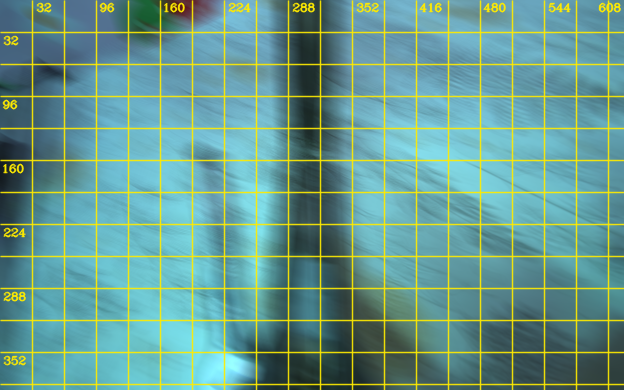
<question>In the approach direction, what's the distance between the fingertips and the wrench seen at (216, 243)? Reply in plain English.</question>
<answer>Around 4.5cm to go.</answer>
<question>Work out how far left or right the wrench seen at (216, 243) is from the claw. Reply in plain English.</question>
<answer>I'd say 5.5cm to the left.</answer>
